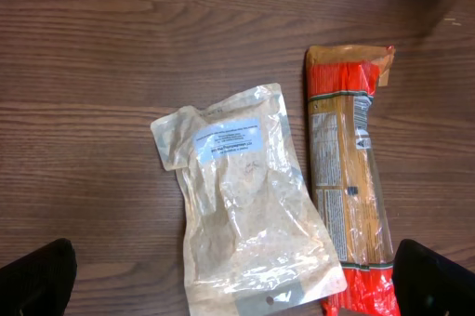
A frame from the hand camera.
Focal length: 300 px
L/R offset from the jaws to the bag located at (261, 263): right by 3 centimeters
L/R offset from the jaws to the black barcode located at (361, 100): right by 14 centimeters
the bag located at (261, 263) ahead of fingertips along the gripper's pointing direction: 15 centimeters
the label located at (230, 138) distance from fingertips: 22 centimeters
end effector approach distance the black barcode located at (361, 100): 23 centimeters
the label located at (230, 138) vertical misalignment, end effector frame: down by 5 centimeters
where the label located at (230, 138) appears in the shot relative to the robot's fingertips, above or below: above
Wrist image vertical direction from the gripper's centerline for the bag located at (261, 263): down
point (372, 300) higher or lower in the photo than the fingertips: lower
